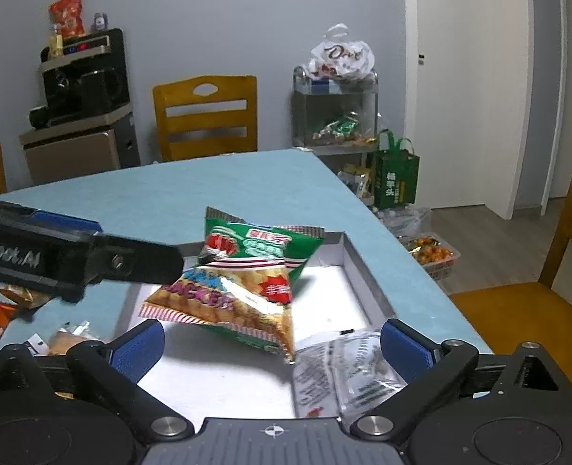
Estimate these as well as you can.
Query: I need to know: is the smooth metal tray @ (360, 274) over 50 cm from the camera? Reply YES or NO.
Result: NO
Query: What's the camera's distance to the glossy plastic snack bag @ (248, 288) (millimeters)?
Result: around 229 mm
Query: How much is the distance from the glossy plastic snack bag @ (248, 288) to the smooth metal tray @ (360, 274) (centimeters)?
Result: around 10.3 cm
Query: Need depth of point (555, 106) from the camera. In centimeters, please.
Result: around 168.2 cm
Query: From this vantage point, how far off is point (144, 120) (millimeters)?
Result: around 1430 mm
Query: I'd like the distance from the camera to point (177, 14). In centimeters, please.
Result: around 123.6 cm
